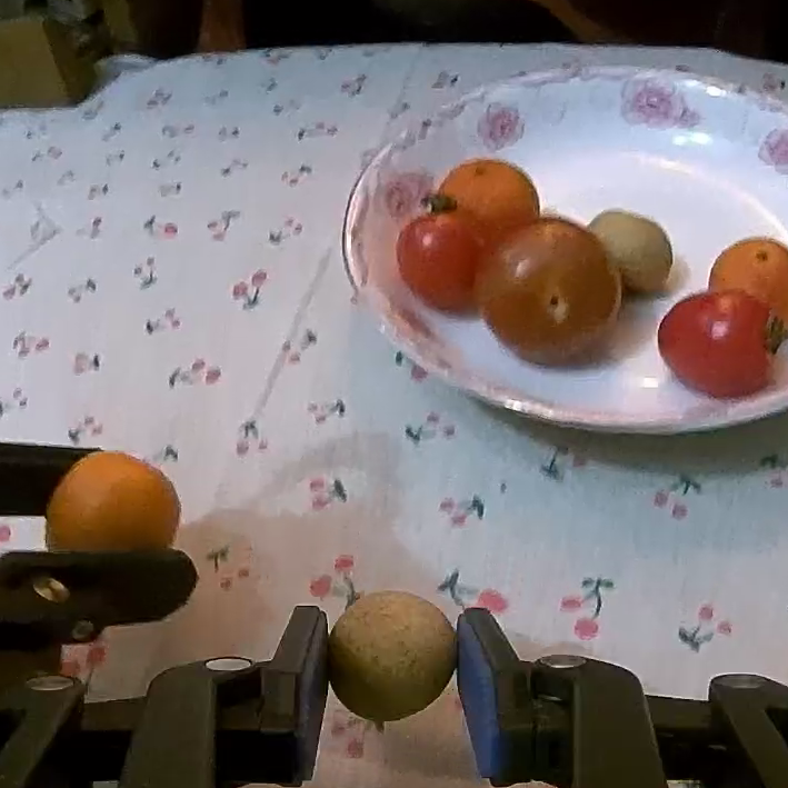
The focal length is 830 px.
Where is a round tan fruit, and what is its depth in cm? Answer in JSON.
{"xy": [392, 655], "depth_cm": 13.1}
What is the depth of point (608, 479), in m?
0.222
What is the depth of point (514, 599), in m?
0.205
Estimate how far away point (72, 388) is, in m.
0.282
